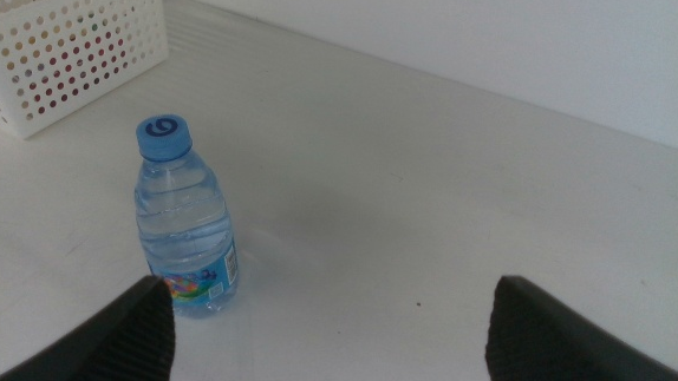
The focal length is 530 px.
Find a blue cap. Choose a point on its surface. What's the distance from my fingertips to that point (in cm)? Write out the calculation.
Where the fingertips would meet: pixel (335, 309), depth ≈ 11.9 cm
Blue cap: pixel (165, 143), depth ≈ 31.4 cm
Forward = object depth − fingertip depth = 31.4 − 11.9 = 19.5 cm
Right of the fingertips ≈ -8.9 cm
Down from the fingertips ≈ -4.6 cm
Straight-line distance = √(forward² + right² + down²) = √(19.5² + (-8.9)² + (-4.6)²) = 21.9 cm
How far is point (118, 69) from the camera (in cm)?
66.9
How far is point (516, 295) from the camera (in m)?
0.105
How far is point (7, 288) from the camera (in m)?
0.442
